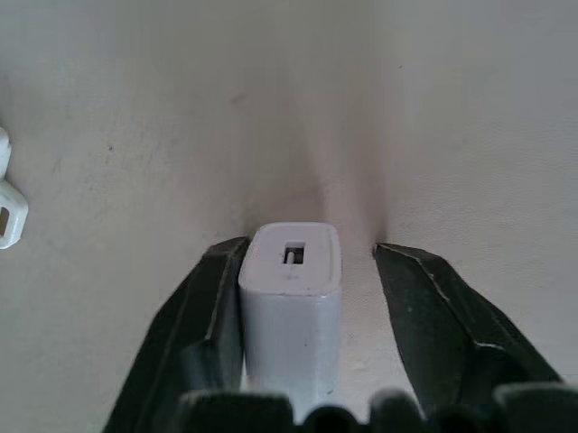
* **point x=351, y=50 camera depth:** 9.3 centimeters
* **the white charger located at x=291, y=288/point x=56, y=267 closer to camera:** the white charger located at x=291, y=288
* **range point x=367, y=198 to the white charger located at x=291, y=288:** 4.0 centimeters
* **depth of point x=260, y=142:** 10.2 centimeters
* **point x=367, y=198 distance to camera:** 10.3 centimeters
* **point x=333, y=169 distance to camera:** 10.1 centimeters
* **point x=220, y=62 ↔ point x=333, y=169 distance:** 4.2 centimeters
